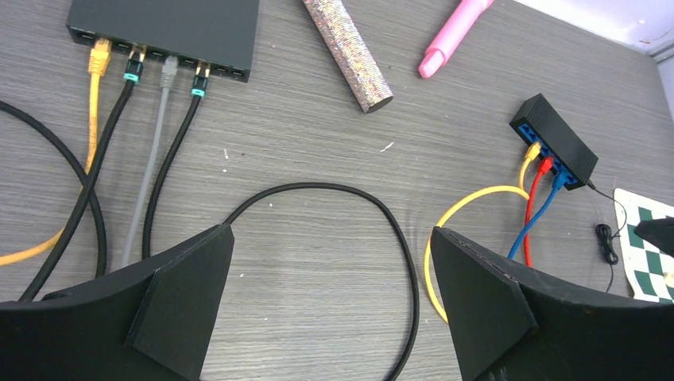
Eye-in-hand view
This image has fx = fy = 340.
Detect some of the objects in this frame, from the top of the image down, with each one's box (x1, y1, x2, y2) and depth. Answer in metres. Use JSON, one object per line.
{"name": "glittery cylinder", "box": [303, 0, 393, 114], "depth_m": 0.389}
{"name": "pink plastic tube", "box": [419, 0, 494, 79], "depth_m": 0.461}
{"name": "black network switch", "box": [67, 0, 259, 82], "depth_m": 0.346}
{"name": "yellow ethernet cable", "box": [0, 39, 111, 266], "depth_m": 0.304}
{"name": "black network switch", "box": [510, 94, 598, 190], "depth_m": 0.494}
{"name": "black cable", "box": [141, 96, 202, 259], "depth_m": 0.301}
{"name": "black cable", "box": [0, 101, 107, 277], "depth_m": 0.281}
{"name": "yellow ethernet cable", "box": [518, 141, 541, 192], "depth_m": 0.488}
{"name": "red ethernet cable", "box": [523, 156, 554, 267], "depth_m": 0.491}
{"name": "blue ethernet cable", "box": [508, 171, 568, 260], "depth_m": 0.494}
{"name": "black cable", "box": [587, 181, 627, 293], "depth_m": 0.514}

